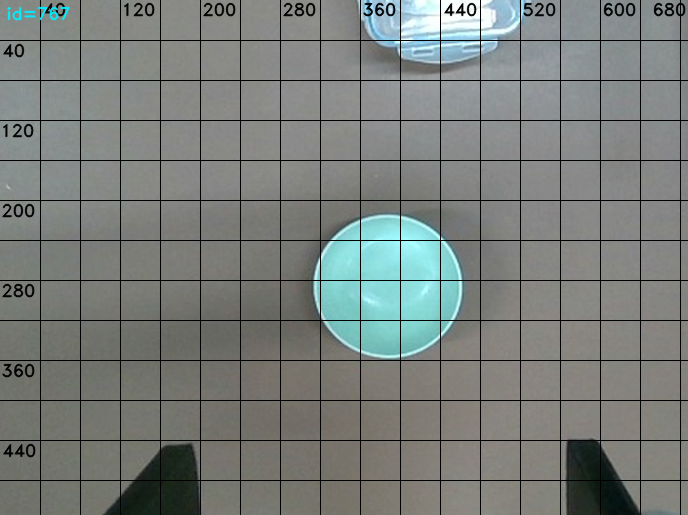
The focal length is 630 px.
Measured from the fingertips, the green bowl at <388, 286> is 45 cm away.
